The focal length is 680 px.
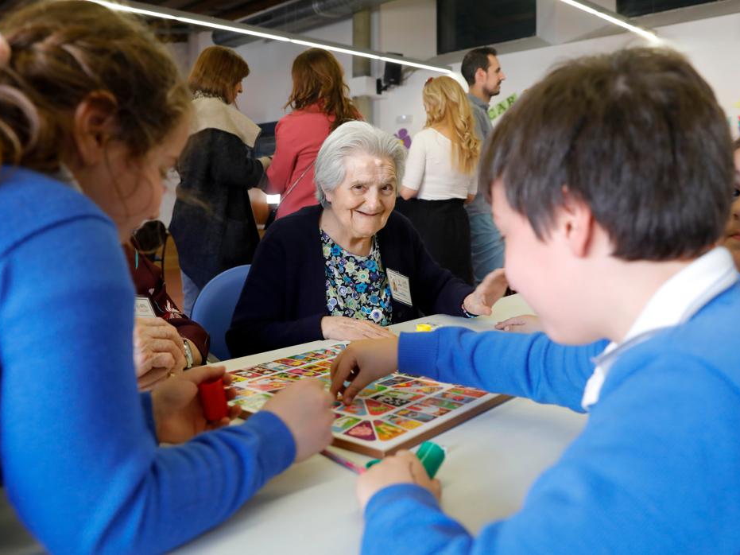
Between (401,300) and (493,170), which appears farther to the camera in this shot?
(401,300)

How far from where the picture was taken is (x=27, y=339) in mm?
583

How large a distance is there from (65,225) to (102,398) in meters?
0.16

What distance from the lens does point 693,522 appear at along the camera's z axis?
0.54 m

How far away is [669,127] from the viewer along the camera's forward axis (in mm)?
638

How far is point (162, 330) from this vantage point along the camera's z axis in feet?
4.15

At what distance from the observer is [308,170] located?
118 inches

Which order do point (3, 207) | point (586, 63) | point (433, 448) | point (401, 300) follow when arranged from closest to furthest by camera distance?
point (3, 207)
point (586, 63)
point (433, 448)
point (401, 300)

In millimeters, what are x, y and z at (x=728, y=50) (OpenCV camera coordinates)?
(3250, -2057, 6079)

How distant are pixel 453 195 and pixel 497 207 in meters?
2.93

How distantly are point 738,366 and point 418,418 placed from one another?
1.85ft

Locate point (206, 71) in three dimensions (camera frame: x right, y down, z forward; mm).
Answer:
(-721, -907, 3019)

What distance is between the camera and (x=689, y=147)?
2.10 feet

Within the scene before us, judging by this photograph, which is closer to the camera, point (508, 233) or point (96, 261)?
point (96, 261)

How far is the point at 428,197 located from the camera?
3.68m

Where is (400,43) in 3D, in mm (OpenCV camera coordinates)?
(395, -2957, 8579)

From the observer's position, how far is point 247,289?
1978mm

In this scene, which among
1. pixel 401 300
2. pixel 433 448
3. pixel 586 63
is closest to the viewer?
pixel 586 63

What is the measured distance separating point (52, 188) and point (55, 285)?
0.10 m

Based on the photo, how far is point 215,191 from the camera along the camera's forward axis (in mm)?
3001

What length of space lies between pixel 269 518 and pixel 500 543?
11.7 inches

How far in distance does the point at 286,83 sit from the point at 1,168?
9339 mm
